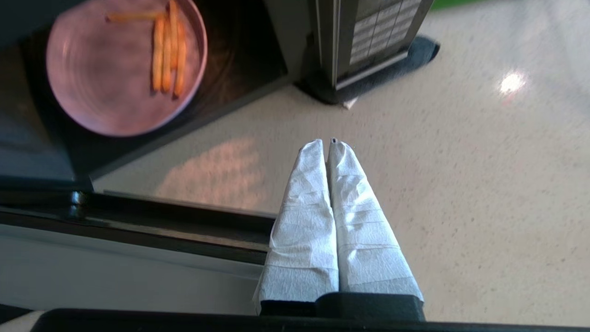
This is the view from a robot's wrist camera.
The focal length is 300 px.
(1) If I'm looking through this camera, how far away is the surface at (510, 273)? (Unit: mm) Reply in plain English.
Solution: As far as I can tell, the surface at (510, 273) is 362 mm from the camera.
(2) Tell me the distance from the camera to the surface at (427, 244). (Unit: mm) Reply in plain English.
Solution: As far as I can tell, the surface at (427, 244) is 372 mm from the camera.
(3) Give me the range from the camera to the surface at (471, 119). (Unit: mm) Reply in plain English.
Solution: The photo places the surface at (471, 119) at a depth of 379 mm.
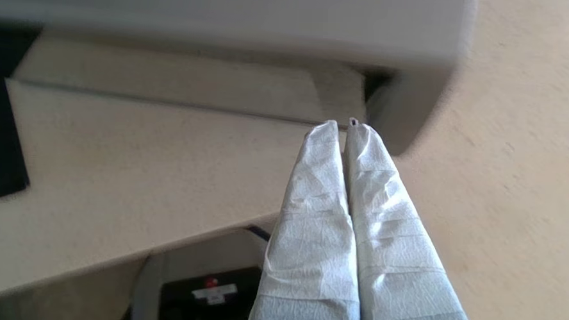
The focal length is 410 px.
(4) If I'm looking through this camera, how far away is the surface at (18, 294)? (Unit: mm) Reply in plain English.
Solution: As far as I can tell, the surface at (18, 294) is 485 mm from the camera.
(5) Tell me the distance from the camera to the surface at (528, 277). (Unit: mm) Reply in plain English.
Solution: As far as I can tell, the surface at (528, 277) is 398 mm from the camera.
(6) Give me the range from the camera to the surface at (13, 116). (Unit: mm) Reply in plain English.
Solution: The photo places the surface at (13, 116) at a depth of 481 mm.
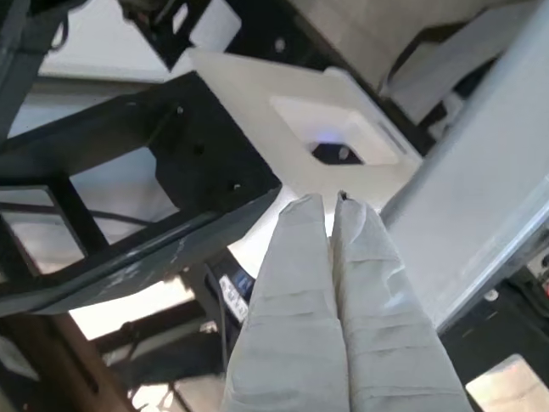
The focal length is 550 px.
(7) If I'm looking through this camera, how far away is the surface at (226, 215)? (Unit: mm) Reply in plain English.
Solution: As far as I can tell, the surface at (226, 215) is 274 mm from the camera.
(8) Tell me the distance from the camera to the surface at (184, 164). (Unit: mm) Reply in plain English.
Solution: As far as I can tell, the surface at (184, 164) is 307 mm from the camera.
(9) Give me the range from the camera to the surface at (221, 191). (Unit: mm) Reply in plain English.
Solution: The photo places the surface at (221, 191) at a depth of 294 mm.
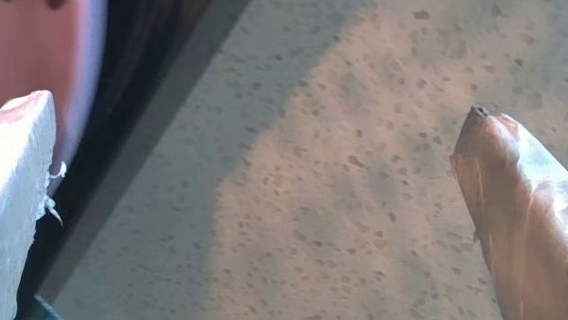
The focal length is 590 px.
(10) If I'm looking through this camera, how far away is the surface at (429, 148)? (Unit: mm) Reply in plain English.
Solution: As far as I can tell, the surface at (429, 148) is 198 mm from the camera.
(11) Tell me the distance from the camera to the surface at (529, 57). (Unit: mm) Reply in plain English.
Solution: As far as I can tell, the surface at (529, 57) is 177 mm from the camera.
(12) Give me the range from the camera to the surface at (561, 188). (Unit: mm) Reply in plain English.
Solution: The photo places the surface at (561, 188) at a depth of 103 mm.
